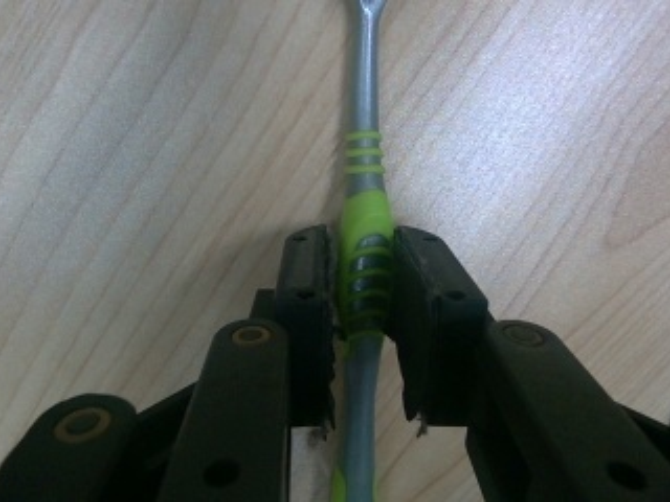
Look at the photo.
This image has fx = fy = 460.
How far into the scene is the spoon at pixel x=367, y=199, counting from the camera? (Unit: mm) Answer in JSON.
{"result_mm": 91}

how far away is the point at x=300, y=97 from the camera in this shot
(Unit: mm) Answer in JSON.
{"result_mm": 101}

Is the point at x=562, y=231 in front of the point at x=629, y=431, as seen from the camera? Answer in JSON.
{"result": false}

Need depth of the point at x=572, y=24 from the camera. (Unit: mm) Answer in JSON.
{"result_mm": 100}

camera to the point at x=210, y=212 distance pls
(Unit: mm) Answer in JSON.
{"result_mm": 106}

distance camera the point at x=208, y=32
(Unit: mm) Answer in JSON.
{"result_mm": 97}

